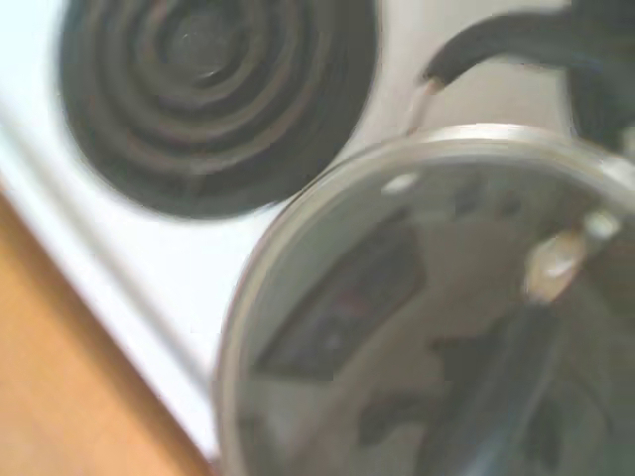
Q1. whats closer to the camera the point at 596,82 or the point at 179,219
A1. In the depth comparison of the point at 596,82 and the point at 179,219, the closer one is the point at 596,82.

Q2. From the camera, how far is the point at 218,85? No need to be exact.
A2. The point at 218,85 is at a depth of 316 millimeters.

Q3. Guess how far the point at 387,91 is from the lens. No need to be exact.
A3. Seen from the camera, the point at 387,91 lies at a depth of 313 millimeters.

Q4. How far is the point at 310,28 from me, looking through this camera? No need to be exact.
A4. Measured from the camera, the point at 310,28 is 312 millimeters away.

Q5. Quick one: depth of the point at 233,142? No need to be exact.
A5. From the look of it, the point at 233,142 is 313 millimeters from the camera.

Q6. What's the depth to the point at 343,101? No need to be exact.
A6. Along the camera's viewing axis, the point at 343,101 is 311 millimeters out.

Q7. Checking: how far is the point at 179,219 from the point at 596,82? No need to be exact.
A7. The distance separating the point at 179,219 and the point at 596,82 is roughly 210 millimeters.

